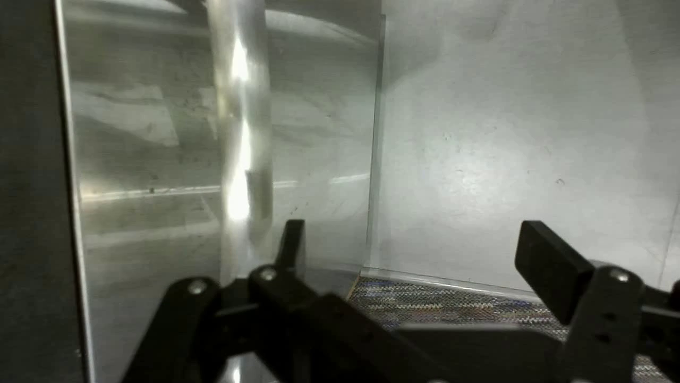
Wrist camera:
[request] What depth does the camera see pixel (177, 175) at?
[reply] It's 21.4 cm away.
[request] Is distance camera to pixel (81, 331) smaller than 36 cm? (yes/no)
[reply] Yes
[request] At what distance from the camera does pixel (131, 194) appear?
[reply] 18.6 cm or so.
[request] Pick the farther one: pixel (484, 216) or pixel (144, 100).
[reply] My answer is pixel (484, 216).
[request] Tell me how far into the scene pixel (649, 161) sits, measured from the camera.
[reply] Approximately 81.7 cm.
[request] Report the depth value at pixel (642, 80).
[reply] About 78.5 cm.
